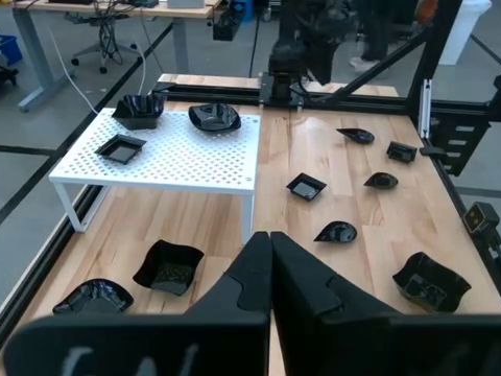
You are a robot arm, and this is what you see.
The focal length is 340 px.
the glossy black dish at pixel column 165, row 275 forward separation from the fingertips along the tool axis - 35.2 cm
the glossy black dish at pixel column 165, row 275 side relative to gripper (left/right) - left
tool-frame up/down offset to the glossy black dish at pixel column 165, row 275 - 24.6 cm down
